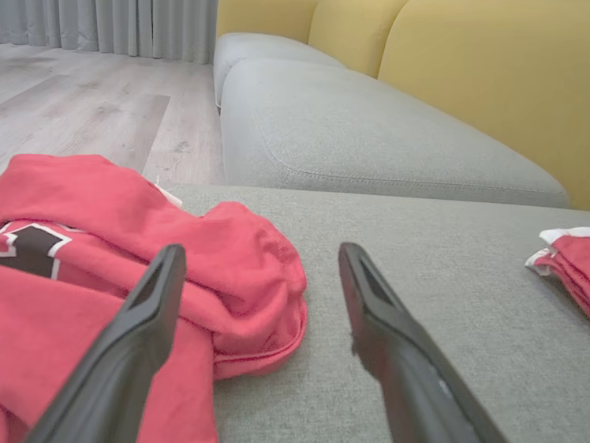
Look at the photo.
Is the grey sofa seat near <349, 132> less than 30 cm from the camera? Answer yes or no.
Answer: no
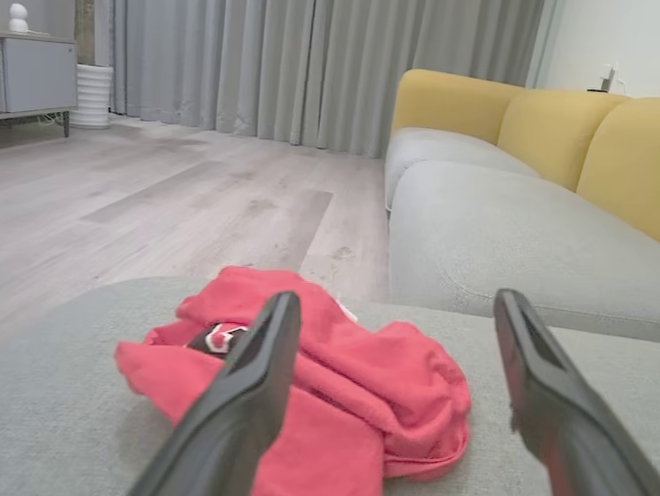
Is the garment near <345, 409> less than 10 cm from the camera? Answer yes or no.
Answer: no
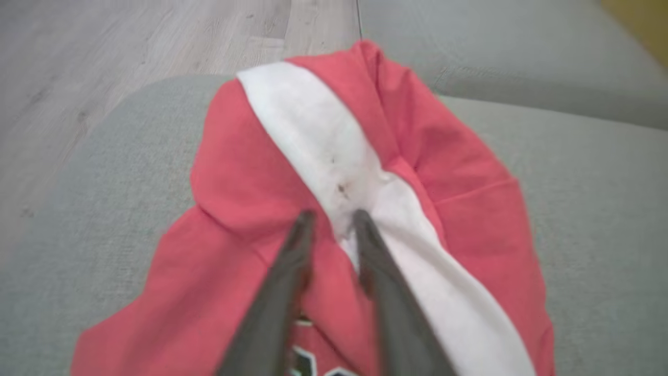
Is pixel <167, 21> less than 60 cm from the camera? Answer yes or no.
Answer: no
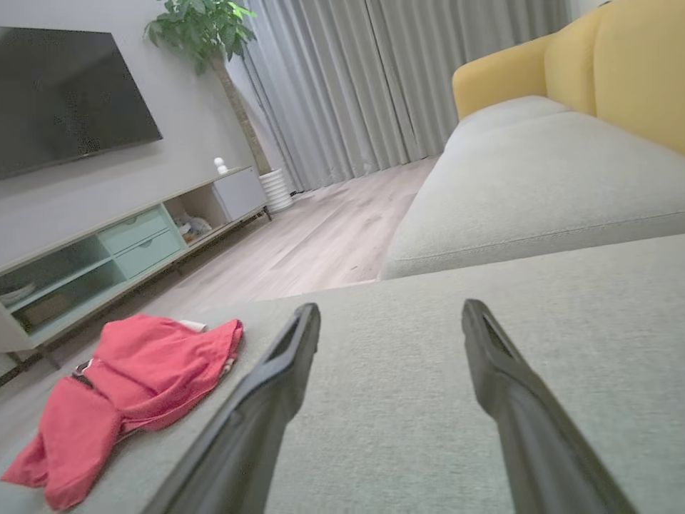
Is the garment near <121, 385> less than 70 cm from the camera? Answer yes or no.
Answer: yes
